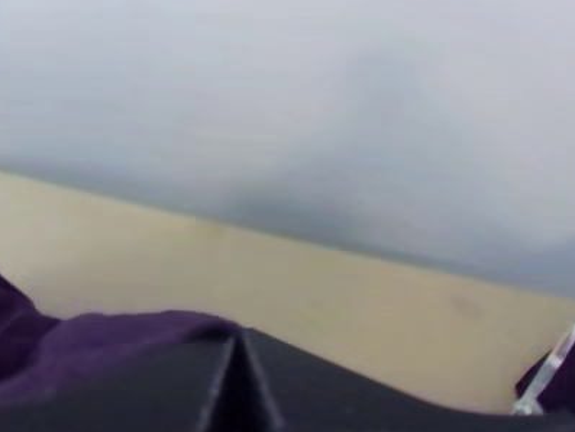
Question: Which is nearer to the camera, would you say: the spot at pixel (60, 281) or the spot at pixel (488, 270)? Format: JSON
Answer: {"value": "spot at pixel (60, 281)"}

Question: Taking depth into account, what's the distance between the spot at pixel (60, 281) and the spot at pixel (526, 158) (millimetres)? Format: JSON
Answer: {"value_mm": 529}

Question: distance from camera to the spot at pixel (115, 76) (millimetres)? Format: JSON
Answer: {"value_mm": 536}

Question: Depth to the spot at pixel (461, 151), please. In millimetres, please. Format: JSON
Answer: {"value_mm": 504}

